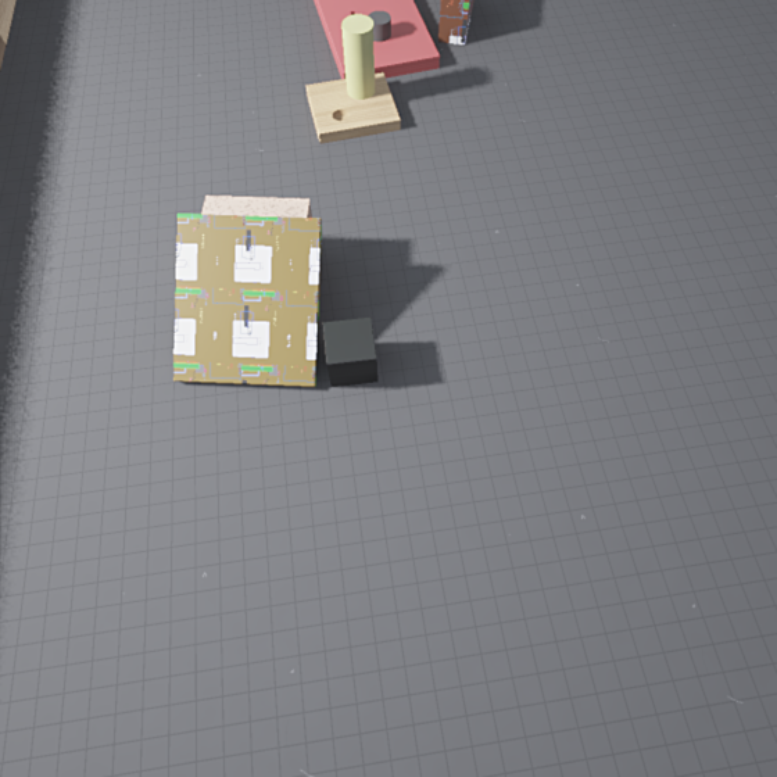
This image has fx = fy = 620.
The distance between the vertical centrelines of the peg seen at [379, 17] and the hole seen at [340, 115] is 127 mm.
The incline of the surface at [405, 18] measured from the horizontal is 0 deg.
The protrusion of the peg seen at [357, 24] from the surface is 67 mm.
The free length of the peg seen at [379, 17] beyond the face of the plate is 19 mm.
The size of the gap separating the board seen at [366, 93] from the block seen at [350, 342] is 232 mm.
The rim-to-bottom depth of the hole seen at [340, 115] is 7 mm.
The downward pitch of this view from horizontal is 62 deg.
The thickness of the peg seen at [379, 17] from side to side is 25 mm.
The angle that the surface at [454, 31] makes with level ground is 90 deg.
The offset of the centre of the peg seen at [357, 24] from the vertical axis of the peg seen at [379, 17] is 88 mm.
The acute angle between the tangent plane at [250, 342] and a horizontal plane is 30 deg.
